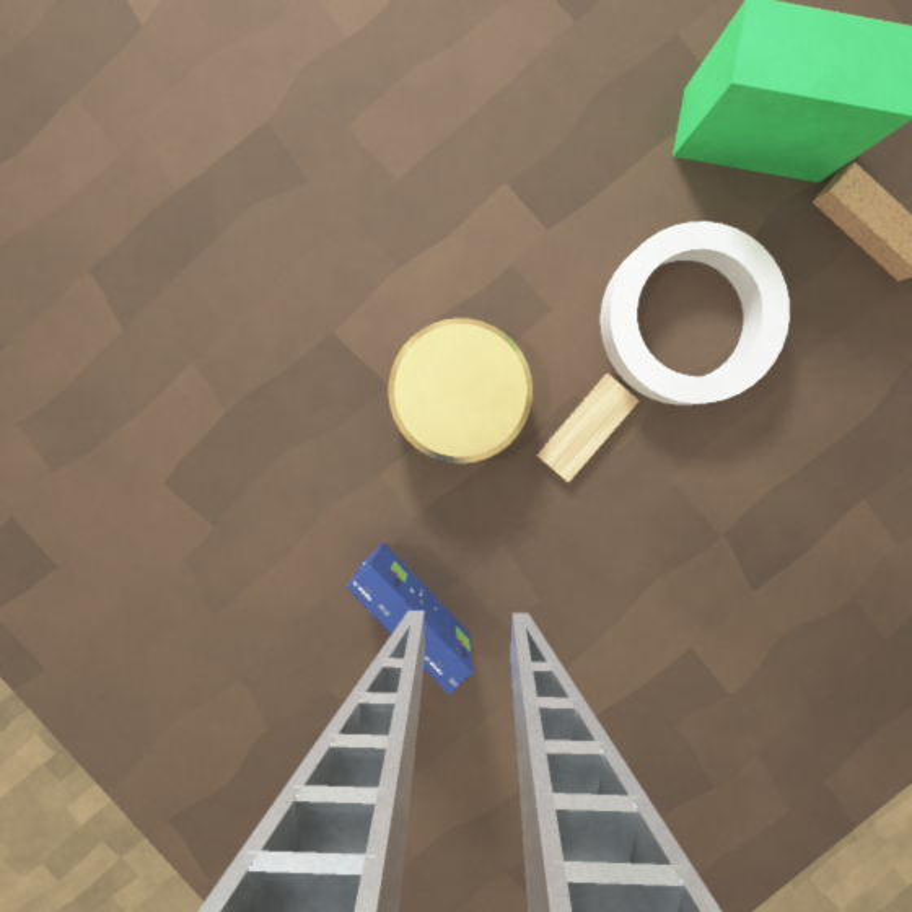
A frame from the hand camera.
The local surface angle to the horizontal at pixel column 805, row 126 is 90°.
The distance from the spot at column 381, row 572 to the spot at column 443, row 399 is 104 millimeters.
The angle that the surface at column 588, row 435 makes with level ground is 0°.
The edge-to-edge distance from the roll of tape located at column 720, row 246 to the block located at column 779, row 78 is 46 millimeters.
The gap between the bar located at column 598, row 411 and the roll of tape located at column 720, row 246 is 5 millimeters.
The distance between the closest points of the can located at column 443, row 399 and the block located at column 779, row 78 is 158 millimeters.
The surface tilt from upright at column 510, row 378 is 90°.
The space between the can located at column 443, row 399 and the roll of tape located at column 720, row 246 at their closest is 54 millimeters.
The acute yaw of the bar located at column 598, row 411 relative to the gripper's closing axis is 50°.
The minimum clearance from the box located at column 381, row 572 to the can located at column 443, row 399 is 65 millimeters.
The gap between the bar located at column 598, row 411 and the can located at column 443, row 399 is 20 millimeters.
